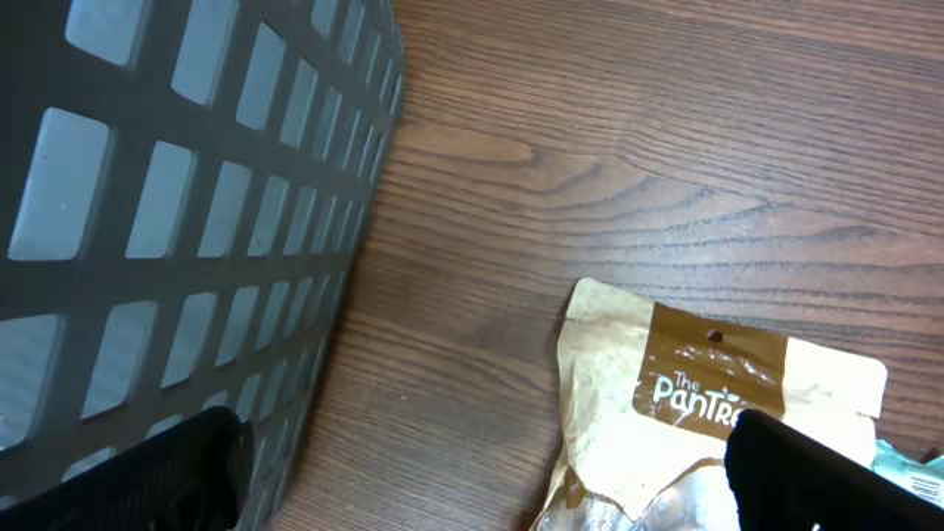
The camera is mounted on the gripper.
1. Is the grey basket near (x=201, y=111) positioned to the left or right of the gripper in this frame?
left
2. Is the brown snack bag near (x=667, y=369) positioned to the left or right of the gripper in this frame?
right
3. Is the grey basket higher or lower than the gripper's aim point in the wrist camera, and by what distance (millimeters)?
56 millimetres up
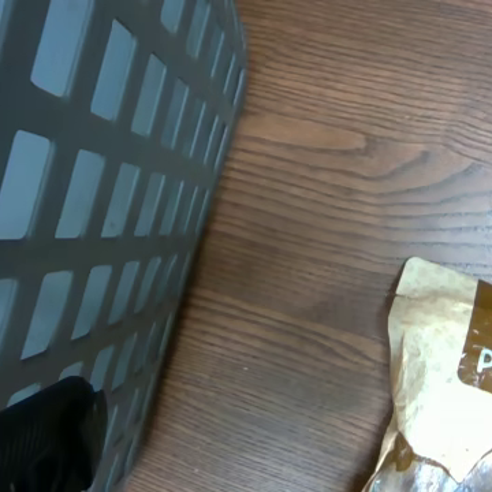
4. Is the grey basket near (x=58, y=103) positioned to the left or right of the gripper in this frame?
left
5. Is the brown snack bag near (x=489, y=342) positioned to the left or right of the gripper in this frame?
right
6. Is the grey basket higher or lower than the gripper's aim point in the wrist camera, and by what distance (millimeters)?
56 millimetres up
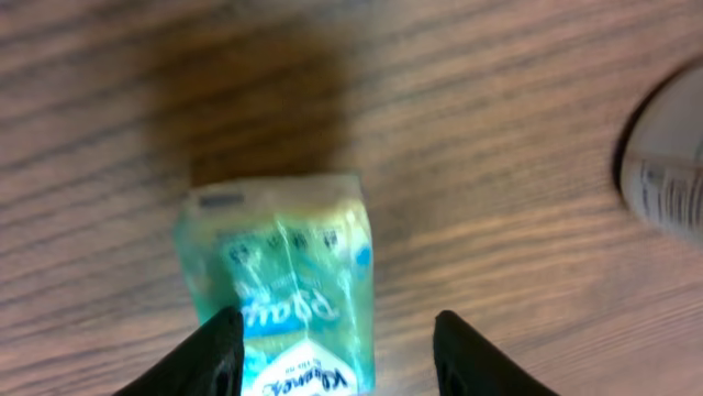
7. Is the teal packet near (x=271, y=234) positioned to the left or right of the gripper in this frame?
left
8. Is the teal packet higher or lower than the gripper's aim point in the wrist camera, and by what distance (millimeters)?
28 millimetres up
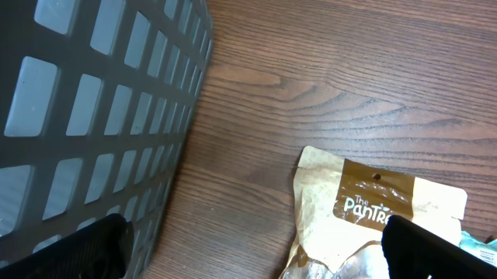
9. Is the brown snack bag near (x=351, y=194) positioned to the left or right of the gripper in this frame?
right
10. Is the grey basket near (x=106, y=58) higher or lower than the gripper's aim point in the wrist camera, and by what distance (millimeters)?
56 millimetres up
